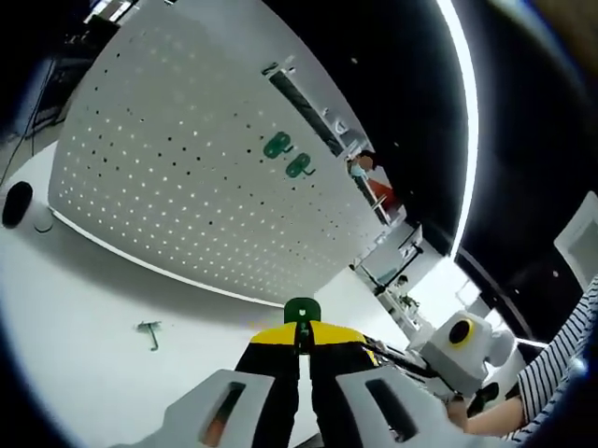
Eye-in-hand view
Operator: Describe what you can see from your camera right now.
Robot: My gripper is over a white table holding a small green piece, with a white pegboard carrying green hooks ahead, another green hook on the table, and a person's striped sleeve at the right.
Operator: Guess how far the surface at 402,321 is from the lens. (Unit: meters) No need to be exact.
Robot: 2.62
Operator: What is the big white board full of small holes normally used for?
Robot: Hanging tools and other items
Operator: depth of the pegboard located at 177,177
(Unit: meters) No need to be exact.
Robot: 0.23
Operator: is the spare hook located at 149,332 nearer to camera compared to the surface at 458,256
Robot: yes
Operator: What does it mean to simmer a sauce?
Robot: Cook it gently just below boiling
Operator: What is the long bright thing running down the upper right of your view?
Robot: It is a glowing white strip light on the dark ceiling.
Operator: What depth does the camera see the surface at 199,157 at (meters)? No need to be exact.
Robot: 0.23
